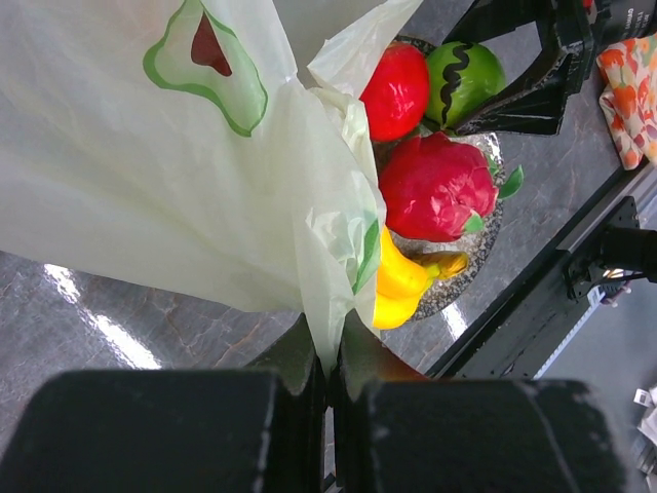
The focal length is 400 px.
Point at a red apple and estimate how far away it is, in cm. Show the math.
Location: (395, 95)
Edges: (374, 138), (420, 51)
Size in the image = sqrt((420 - 374)**2 + (138 - 51)**2) = 98 px
Real size ~ 8.0 cm
Distance from the camera = focal length * real size / size in the image = 400 * 8.0 / 98 = 32.7 cm
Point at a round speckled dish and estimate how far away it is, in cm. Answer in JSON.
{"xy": [477, 245], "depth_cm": 45.8}
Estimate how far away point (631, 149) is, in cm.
60.7
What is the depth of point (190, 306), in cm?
32.2
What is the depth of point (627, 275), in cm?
62.6
